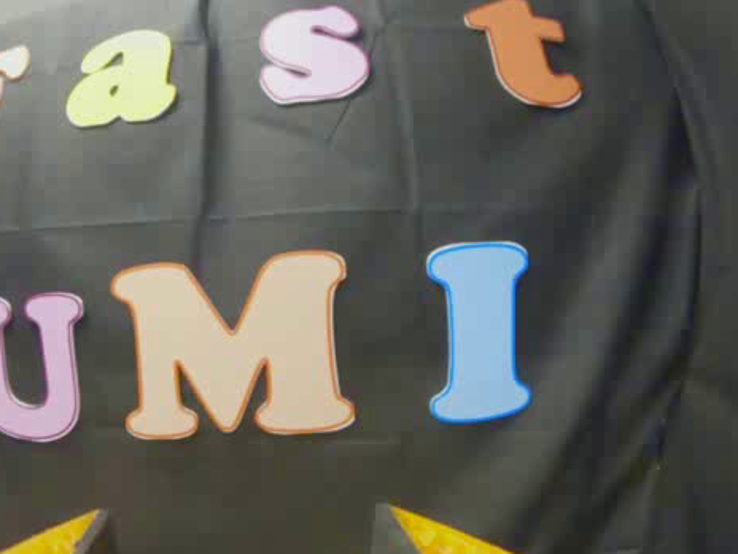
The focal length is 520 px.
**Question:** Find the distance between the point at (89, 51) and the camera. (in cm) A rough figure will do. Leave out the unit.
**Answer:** 82

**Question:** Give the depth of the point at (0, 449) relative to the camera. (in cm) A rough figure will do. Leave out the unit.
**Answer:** 72

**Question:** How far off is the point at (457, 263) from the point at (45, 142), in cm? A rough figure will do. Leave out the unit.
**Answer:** 76

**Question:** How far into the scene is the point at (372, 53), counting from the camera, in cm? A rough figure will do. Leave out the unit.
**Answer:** 83

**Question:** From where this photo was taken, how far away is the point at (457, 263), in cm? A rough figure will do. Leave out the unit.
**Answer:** 79

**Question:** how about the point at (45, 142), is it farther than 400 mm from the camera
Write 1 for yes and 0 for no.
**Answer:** 1

